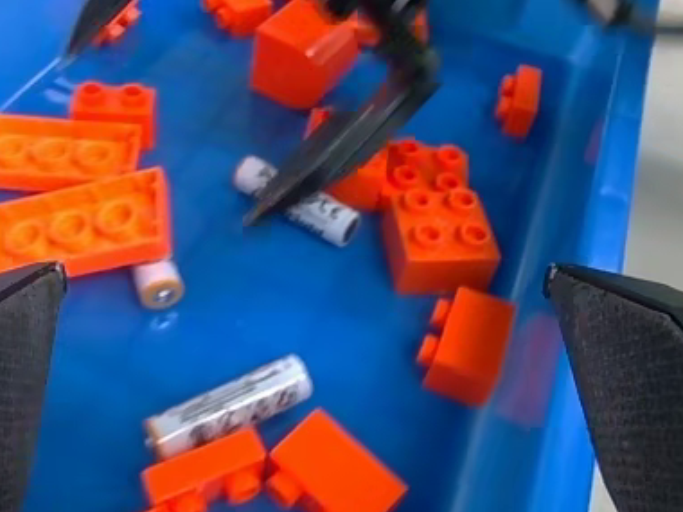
Question: Along whichever side is longest, how long is the battery located at (229, 405) in m?
Answer: 0.046 m

Question: Tell me the width of the battery located at (229, 405) in the real world. Answer in m.
Answer: 0.012 m

Question: How far away from the viewer does the battery located at (229, 405) sit in m?
Answer: 0.184 m

